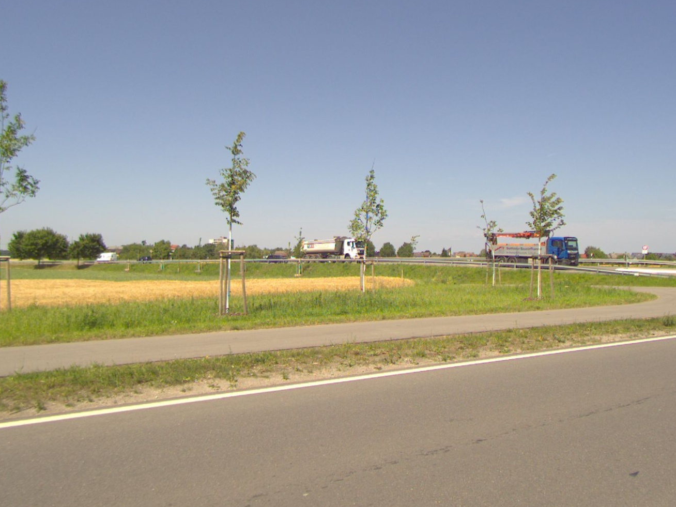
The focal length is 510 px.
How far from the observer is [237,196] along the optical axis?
1372 cm

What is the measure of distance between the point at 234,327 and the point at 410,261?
4639 cm

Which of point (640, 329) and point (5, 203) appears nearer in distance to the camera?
point (640, 329)

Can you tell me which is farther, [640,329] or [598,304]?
[598,304]

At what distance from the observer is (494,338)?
28.5ft

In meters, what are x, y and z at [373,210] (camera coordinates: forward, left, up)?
(25.00, -1.75, 2.04)

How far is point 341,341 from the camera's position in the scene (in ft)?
28.5

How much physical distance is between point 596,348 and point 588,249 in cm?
5494

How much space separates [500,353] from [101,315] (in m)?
8.74

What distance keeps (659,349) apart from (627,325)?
9.31 feet

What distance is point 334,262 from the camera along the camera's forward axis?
66427 mm

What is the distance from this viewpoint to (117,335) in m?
10.1

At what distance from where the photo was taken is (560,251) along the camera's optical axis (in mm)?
49098

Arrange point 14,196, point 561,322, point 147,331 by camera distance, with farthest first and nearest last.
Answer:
point 14,196
point 561,322
point 147,331

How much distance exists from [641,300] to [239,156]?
15087mm

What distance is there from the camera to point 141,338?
9.67 metres

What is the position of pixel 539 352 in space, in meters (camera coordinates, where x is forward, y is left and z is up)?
(7.66, -2.99, -1.41)

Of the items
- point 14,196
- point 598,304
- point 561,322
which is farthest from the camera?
point 598,304

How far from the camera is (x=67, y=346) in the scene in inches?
341

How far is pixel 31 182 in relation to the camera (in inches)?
592

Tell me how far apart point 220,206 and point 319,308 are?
12.7 feet

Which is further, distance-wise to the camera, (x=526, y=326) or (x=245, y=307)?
(x=245, y=307)

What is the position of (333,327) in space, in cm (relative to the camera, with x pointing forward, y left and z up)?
(1129, 11, -157)
